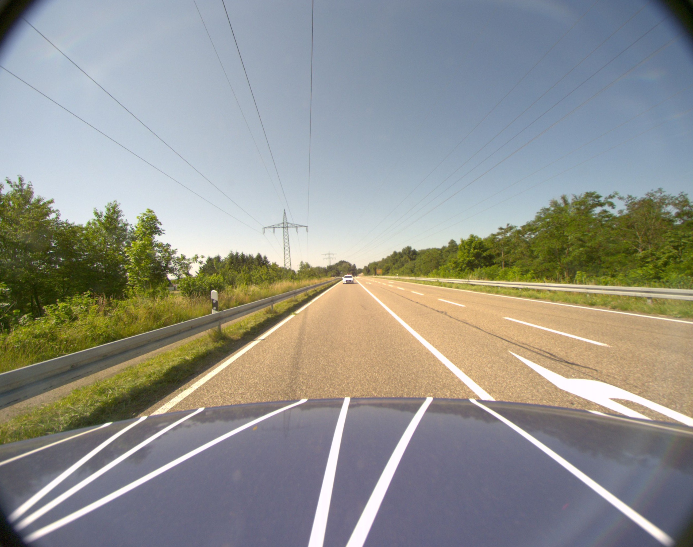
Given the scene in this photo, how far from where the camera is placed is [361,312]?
10.3 metres

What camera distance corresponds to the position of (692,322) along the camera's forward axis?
6.53 meters

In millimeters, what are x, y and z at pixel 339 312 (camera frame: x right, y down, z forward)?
(-370, 1589, 10624)

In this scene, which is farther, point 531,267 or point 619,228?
point 531,267

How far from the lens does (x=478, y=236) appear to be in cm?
3231

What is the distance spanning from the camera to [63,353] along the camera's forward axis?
554cm

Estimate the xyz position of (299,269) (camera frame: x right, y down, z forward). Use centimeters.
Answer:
(-1528, -214, 7750)

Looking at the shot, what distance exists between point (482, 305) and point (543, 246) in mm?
16643

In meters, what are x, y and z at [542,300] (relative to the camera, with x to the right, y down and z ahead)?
(9.40, 1.15, 11.76)

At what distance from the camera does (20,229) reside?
1286 centimetres

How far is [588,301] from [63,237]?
2627 centimetres

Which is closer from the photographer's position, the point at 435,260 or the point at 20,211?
the point at 20,211

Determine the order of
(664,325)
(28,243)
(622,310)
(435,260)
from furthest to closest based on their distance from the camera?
(435,260), (28,243), (622,310), (664,325)

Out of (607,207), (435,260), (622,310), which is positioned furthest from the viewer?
(435,260)

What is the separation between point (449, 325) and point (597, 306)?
6458 millimetres

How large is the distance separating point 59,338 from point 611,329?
13766mm

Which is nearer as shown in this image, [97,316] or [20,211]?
[97,316]

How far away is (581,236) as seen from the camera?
1854 cm

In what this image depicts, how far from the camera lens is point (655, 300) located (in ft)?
25.3

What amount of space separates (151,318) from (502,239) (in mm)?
33454

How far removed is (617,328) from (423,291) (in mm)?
13345

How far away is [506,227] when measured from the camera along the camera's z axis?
95.6ft

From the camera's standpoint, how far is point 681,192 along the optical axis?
1485 cm
